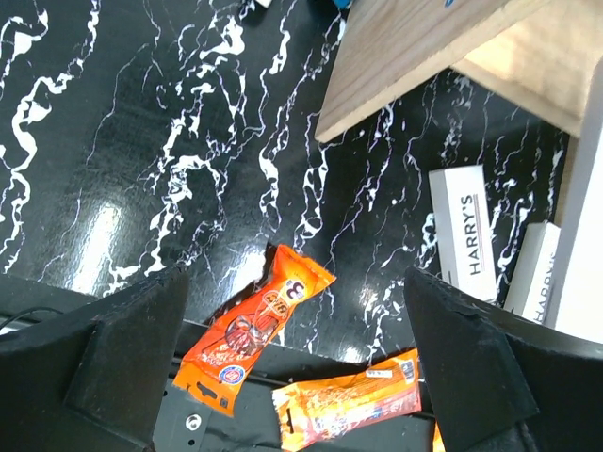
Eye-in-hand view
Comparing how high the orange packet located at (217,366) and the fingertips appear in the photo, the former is lower.
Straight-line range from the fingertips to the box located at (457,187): 0.344 meters.
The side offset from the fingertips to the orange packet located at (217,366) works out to 0.079 meters to the left.
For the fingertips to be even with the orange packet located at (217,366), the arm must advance 0.043 meters.
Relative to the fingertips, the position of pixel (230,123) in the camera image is higher.
